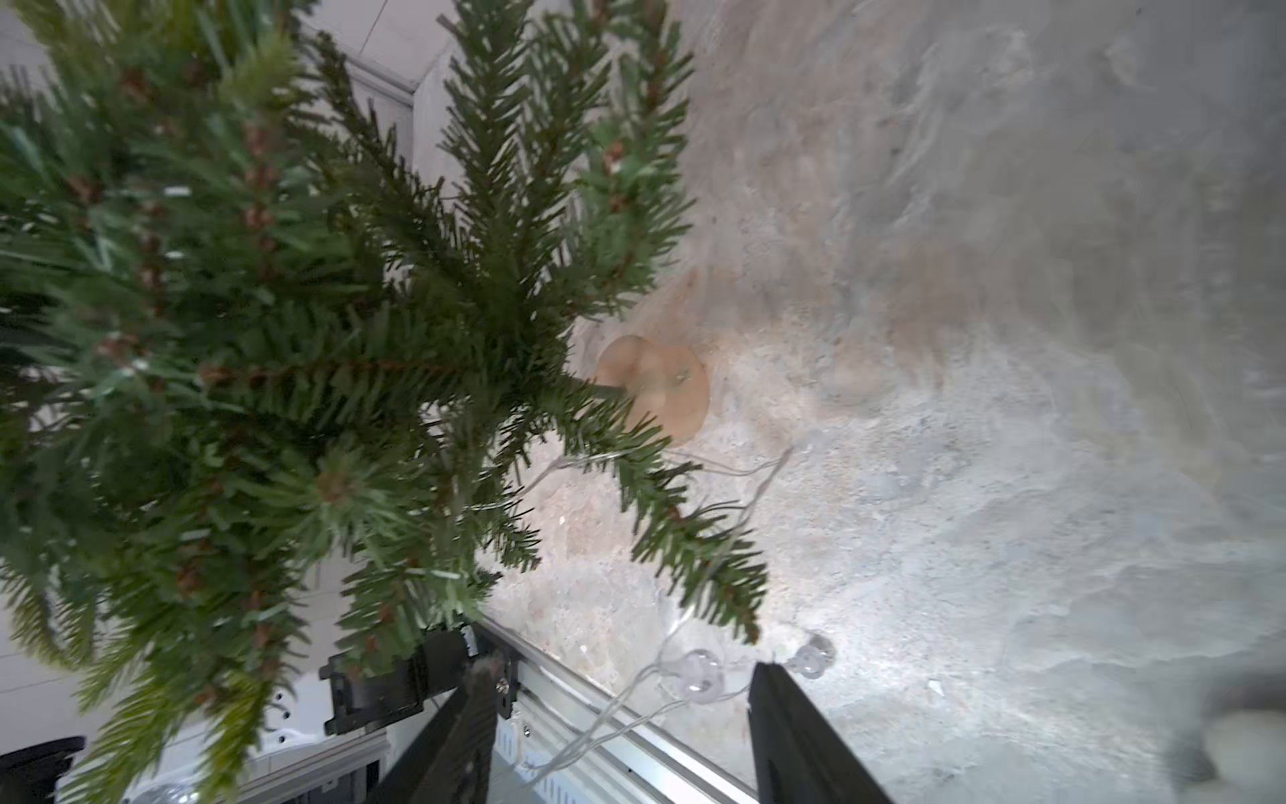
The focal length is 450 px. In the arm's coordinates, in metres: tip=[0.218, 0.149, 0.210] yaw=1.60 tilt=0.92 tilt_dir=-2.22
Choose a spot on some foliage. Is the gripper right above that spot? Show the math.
Foliage: at (248, 347)
Going straight down, the gripper lands at: (751, 623)
Error right in the picture ≈ -0.062 m
Error up in the picture ≈ 0.068 m
Picture right, in the arm's axes = (cos(yaw), sin(yaw)) = (cos(1.60), sin(1.60)) = (-0.029, 1.000)
Picture up, in the arm's axes = (-sin(yaw), cos(yaw)) = (-1.000, -0.029)
Move = error right * picture right + error up * picture up = -0.062 * (-0.029, 1.000) + 0.068 * (-1.000, -0.029) = (-0.066, -0.064) m
New position = tip + move = (0.218, 0.149) + (-0.066, -0.064) = (0.152, 0.085) m
Distance to move = sqrt((-0.066)^2 + (-0.064)^2) = 0.092 m
Lined up (within 0.02 m)? 0.092 >= 0.02, so no
